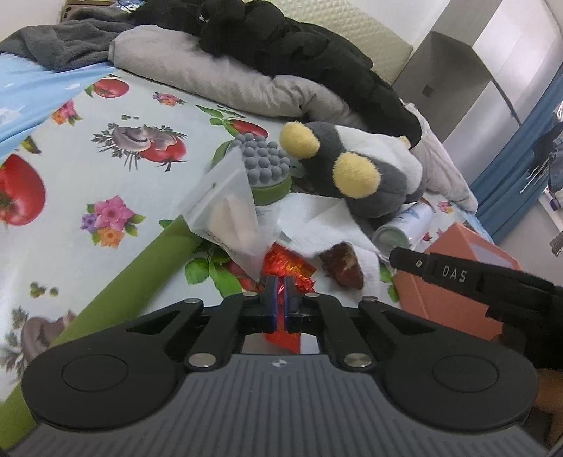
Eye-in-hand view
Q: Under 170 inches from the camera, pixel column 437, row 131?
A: yep
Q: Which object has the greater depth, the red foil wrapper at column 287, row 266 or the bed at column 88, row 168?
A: the bed
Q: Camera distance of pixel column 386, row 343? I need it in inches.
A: 2.7 inches
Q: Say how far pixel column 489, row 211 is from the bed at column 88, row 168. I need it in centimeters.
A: 266.6 centimeters
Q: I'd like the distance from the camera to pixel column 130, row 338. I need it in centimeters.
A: 6.2 centimeters
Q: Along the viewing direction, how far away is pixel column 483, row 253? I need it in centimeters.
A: 32.7 centimeters
